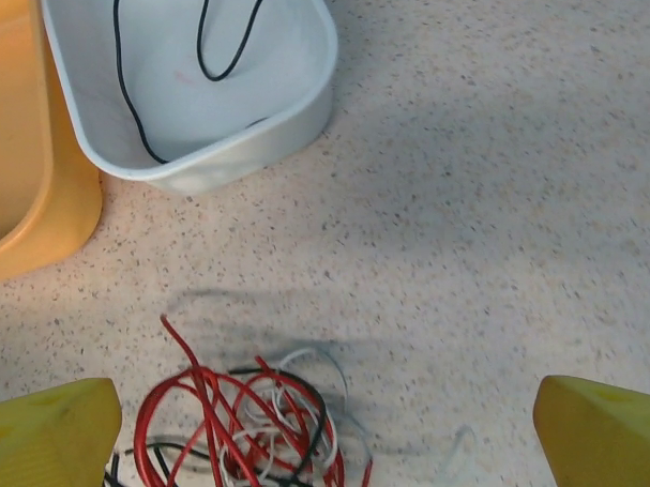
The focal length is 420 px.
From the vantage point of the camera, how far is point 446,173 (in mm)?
274

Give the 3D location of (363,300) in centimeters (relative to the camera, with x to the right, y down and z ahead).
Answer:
(2.4, 3.5, 26.0)

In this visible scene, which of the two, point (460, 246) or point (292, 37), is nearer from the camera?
point (460, 246)

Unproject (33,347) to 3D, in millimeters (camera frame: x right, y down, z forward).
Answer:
(-199, 71, 280)

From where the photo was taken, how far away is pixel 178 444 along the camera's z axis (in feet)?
0.823

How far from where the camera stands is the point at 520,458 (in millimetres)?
228

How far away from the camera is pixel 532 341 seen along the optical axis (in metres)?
0.242

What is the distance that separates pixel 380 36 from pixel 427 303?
0.195m

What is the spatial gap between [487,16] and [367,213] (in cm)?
17.0

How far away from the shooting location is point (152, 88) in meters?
0.315

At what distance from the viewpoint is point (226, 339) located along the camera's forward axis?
265 millimetres

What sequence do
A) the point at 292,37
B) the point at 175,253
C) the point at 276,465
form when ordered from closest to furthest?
the point at 276,465
the point at 175,253
the point at 292,37

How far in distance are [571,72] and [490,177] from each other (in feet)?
0.306

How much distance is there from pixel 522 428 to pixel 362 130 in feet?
0.681

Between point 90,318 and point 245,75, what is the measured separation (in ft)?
0.667

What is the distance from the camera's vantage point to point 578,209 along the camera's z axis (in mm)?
257

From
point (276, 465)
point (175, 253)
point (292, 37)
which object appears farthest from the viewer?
point (292, 37)

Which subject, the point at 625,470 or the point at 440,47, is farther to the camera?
the point at 440,47

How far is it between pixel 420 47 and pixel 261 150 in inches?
5.65

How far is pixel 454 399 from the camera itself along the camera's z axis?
9.44 inches

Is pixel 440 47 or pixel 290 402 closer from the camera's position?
pixel 290 402

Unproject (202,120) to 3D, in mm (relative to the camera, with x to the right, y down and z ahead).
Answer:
(-89, -89, 303)

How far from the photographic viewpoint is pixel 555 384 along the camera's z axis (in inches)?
3.43
